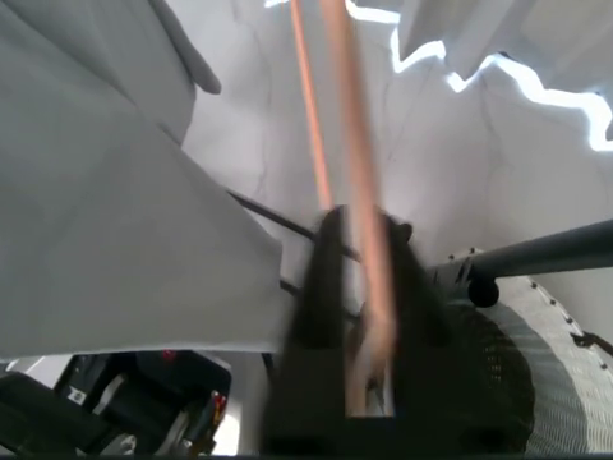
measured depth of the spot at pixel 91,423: 0.49 meters
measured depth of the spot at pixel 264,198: 1.12 meters
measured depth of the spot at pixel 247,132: 1.15 meters
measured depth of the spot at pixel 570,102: 1.09 meters
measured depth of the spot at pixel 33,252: 0.20 meters
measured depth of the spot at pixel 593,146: 1.08 meters
